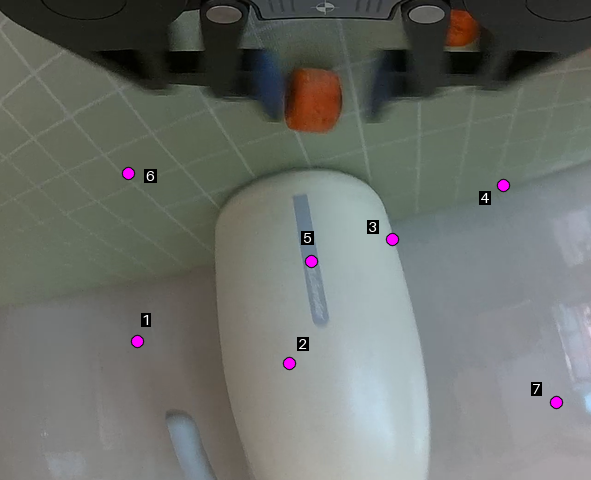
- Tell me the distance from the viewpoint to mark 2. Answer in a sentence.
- Its depth is about 17.7 centimetres.
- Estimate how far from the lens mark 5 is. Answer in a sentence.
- That's 19.0 centimetres.
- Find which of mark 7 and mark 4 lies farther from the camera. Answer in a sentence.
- It's mark 4.
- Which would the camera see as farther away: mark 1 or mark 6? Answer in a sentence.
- I'd go with mark 1.
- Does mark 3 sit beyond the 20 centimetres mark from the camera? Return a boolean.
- True
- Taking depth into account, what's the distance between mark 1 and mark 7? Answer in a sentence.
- They're about 42.1 centimetres apart.
